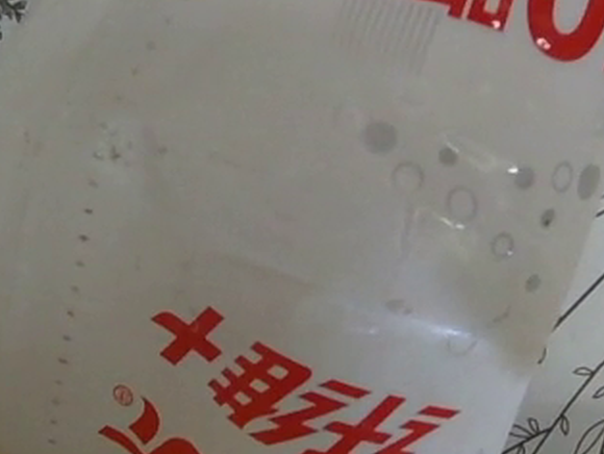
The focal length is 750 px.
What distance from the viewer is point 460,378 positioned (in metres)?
0.076

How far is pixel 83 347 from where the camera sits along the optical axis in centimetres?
8.0

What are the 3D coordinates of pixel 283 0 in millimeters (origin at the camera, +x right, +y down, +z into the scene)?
(-2, -22, 74)

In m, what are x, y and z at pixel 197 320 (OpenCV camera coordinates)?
(-0.011, 0.009, 0.076)

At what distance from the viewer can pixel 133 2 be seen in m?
0.079

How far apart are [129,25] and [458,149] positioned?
36 millimetres

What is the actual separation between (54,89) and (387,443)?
0.169ft

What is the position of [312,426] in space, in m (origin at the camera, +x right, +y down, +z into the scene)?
(0.001, 0.020, 0.076)

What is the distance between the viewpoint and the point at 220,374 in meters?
0.077

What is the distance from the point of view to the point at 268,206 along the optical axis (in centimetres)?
7.4

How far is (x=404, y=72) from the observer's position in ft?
0.238

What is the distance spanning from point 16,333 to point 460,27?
56 mm

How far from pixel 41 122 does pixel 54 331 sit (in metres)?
0.023

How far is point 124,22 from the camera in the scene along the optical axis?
0.079 m

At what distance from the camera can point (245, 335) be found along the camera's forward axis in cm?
7.6

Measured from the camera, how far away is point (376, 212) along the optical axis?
73 millimetres

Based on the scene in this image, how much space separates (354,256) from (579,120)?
0.027m

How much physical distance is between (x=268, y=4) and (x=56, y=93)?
0.99 inches
